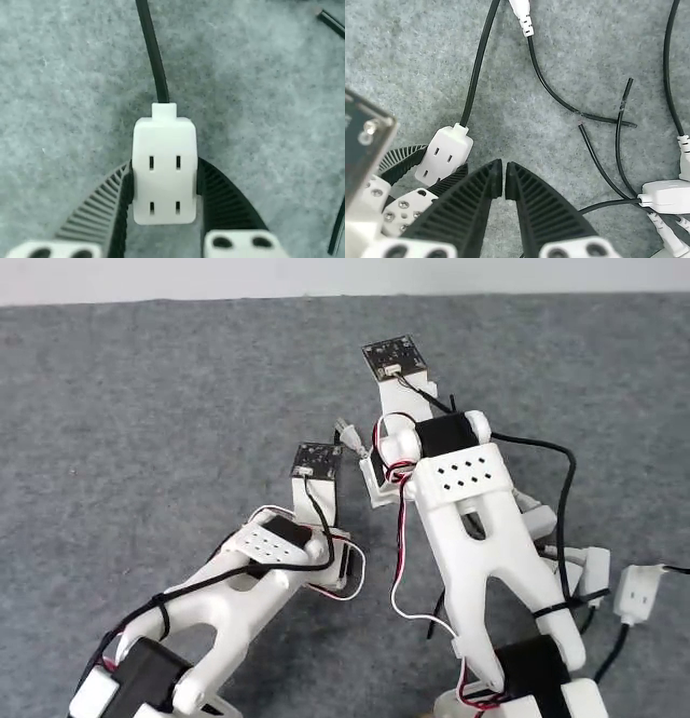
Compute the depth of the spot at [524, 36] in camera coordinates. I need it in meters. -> Approx. 0.21 m
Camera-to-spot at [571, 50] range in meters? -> Approx. 0.21 m
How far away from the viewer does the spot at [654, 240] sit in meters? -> Approx. 0.23 m
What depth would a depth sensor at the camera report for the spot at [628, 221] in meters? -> Approx. 0.23 m
